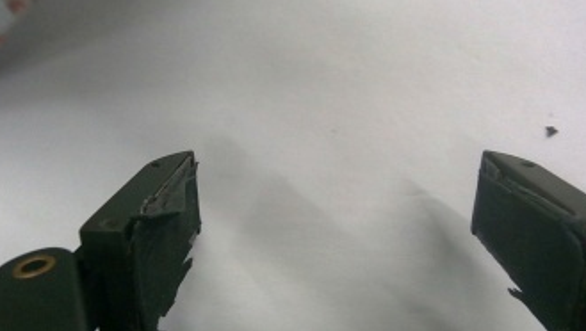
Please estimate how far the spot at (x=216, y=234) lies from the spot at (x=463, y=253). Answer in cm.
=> Looks like 7.7 cm.
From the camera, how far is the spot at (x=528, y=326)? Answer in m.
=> It's roughly 0.111 m from the lens.
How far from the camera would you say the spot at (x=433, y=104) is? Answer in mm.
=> The spot at (x=433, y=104) sits about 137 mm away.
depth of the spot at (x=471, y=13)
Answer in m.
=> 0.150 m or so.
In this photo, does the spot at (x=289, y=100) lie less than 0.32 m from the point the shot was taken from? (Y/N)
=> Y
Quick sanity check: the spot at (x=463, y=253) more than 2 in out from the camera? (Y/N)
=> Y
